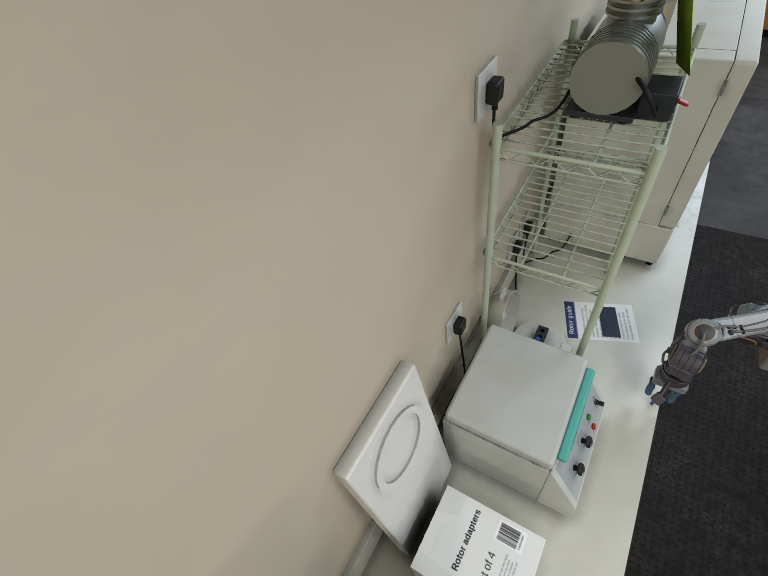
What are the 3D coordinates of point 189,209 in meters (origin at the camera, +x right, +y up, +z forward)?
(-0.146, 0.059, 0.317)

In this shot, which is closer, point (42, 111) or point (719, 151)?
point (42, 111)

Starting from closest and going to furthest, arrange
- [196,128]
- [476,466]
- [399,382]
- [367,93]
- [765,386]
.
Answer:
[196,128] < [367,93] < [399,382] < [476,466] < [765,386]

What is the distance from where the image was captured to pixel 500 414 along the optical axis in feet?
3.111

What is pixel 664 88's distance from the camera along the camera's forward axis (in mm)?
734

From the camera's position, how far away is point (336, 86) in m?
0.415

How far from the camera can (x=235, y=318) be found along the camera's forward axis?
0.396 metres

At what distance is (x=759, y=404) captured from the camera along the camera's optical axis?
2147 mm

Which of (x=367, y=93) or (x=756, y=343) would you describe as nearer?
(x=367, y=93)

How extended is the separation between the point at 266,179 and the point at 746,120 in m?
4.889

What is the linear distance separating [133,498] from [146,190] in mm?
261

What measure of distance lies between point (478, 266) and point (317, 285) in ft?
2.320

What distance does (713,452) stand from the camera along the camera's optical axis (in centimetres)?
203.3

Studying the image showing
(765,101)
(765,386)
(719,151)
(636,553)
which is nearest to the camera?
(636,553)

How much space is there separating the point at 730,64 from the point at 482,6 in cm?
75.2

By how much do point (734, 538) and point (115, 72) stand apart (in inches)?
101.34

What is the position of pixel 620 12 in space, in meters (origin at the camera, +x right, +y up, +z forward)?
(0.410, 0.478, 0.731)

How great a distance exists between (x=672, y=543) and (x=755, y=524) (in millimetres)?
371

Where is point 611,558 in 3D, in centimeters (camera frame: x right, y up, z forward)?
(52.0, -61.8, 96.3)

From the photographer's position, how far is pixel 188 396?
0.376 meters

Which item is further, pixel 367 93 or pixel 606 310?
pixel 606 310

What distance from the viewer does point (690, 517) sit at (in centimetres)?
187.6

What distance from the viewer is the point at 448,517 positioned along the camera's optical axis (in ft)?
2.987
